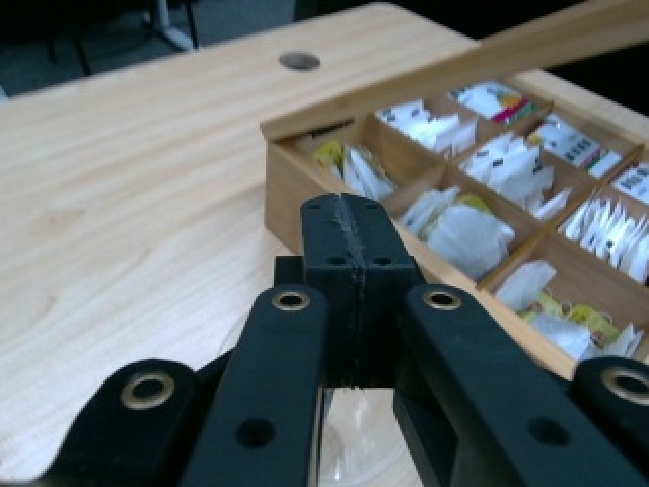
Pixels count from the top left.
Is the gap between the camera and point x=532, y=128 smaller than 79 cm? True or false?
True
Estimate depth: point x=86, y=43. Report lengths in centimetres. Roughly is fine. Just the number.
184
What's the distance from my viewpoint to point x=175, y=279? Report lengths in centimetres. Roughly is fine. Just the number.
28
What distance is point x=260, y=187 from the camera at? Report lengths in centimetres. Roughly is fine. Just the number.
35
distance from camera to point x=151, y=43? Report lengths in centimetres. Roughly is fine. Just the number.
191
How far into the scene is point x=266, y=226, counting from the camera? Report lengths in centimetres. Roughly is fine. Just the number.
32
Is point x=451, y=159 at less than 43 cm from the camera? True or false?
True
How far is point x=266, y=226 to point x=151, y=43? Report lengths in centimetres. Roughly is fine. Just the number.
195
